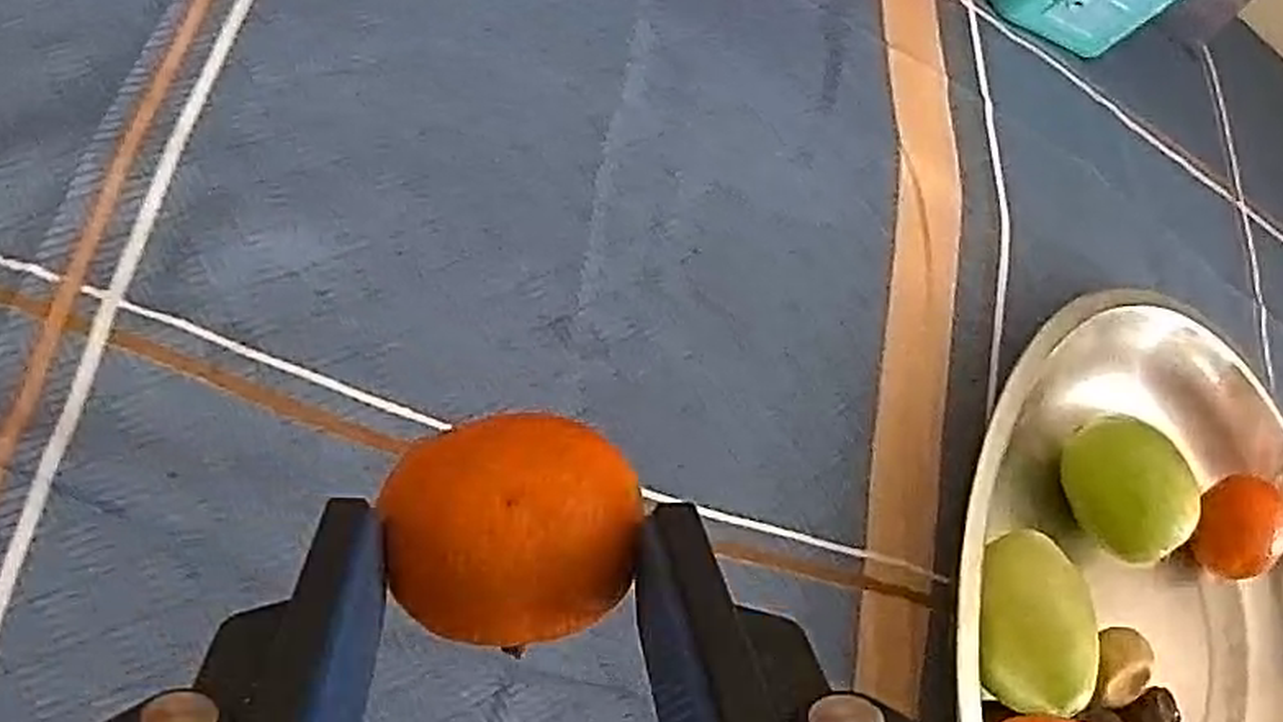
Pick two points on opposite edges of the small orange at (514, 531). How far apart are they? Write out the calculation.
Actual size ≈ 3.0 cm
Edges: (491, 417), (537, 643)
Apparent size = √((537 - 491)² + (643 - 417)²) = 231 px
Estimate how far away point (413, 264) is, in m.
0.229
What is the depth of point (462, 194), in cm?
24.0
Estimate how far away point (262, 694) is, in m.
0.078
